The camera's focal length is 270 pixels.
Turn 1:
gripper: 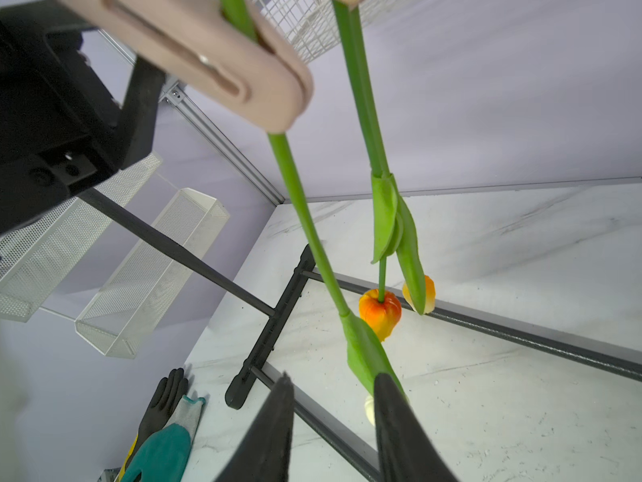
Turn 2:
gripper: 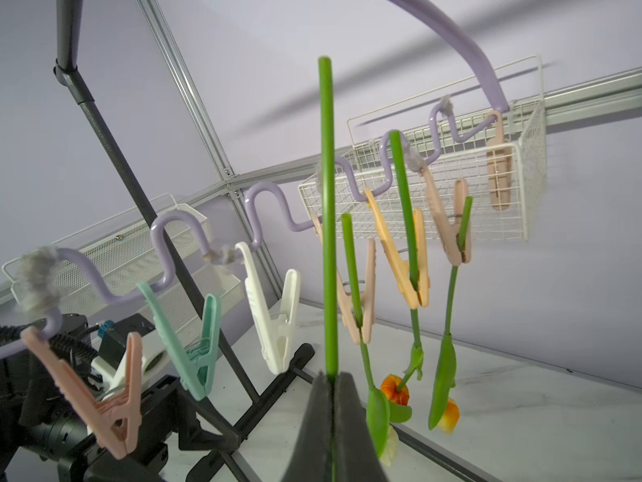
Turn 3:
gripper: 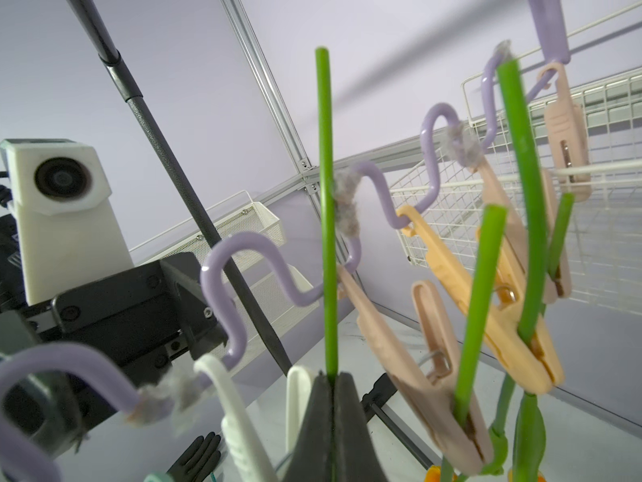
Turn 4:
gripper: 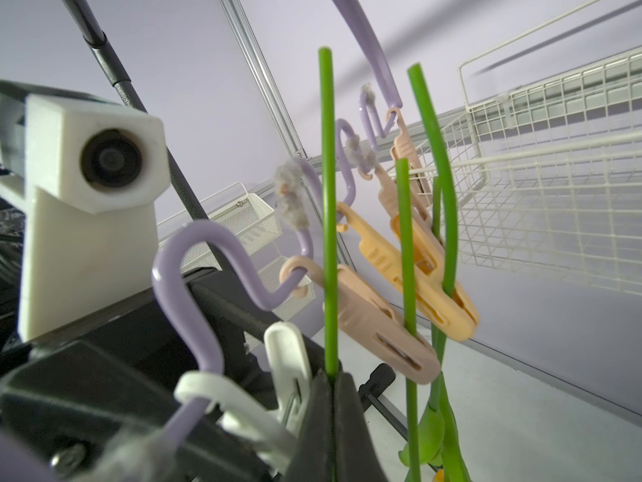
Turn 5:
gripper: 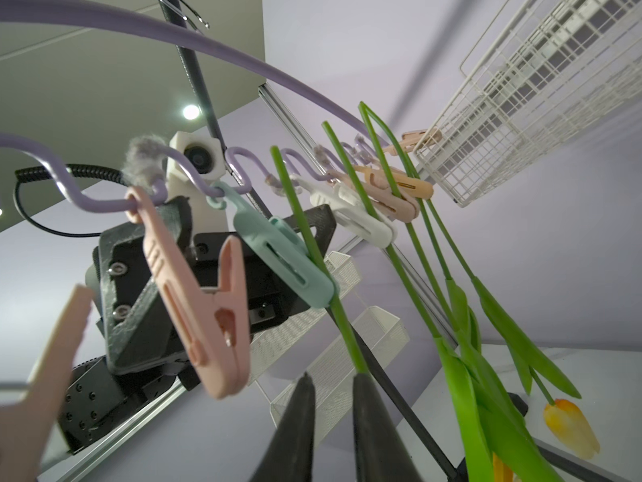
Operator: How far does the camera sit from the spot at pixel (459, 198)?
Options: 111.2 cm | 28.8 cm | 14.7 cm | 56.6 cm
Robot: 28.8 cm
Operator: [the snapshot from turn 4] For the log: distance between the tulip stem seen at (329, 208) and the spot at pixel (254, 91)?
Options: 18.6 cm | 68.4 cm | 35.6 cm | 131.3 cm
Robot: 68.4 cm
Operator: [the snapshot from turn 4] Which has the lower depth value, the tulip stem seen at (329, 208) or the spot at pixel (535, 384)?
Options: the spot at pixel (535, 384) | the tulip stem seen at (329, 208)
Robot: the tulip stem seen at (329, 208)
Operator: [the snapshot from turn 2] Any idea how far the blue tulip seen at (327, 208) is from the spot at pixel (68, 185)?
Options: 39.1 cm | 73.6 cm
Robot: 73.6 cm
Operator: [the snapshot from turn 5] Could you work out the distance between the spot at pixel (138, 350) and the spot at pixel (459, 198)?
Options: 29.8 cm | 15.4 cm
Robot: 29.8 cm
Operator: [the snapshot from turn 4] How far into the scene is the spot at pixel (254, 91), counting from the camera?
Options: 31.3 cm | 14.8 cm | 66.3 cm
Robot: 66.3 cm
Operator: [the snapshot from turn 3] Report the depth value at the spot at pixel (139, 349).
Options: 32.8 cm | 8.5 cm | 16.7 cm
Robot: 16.7 cm
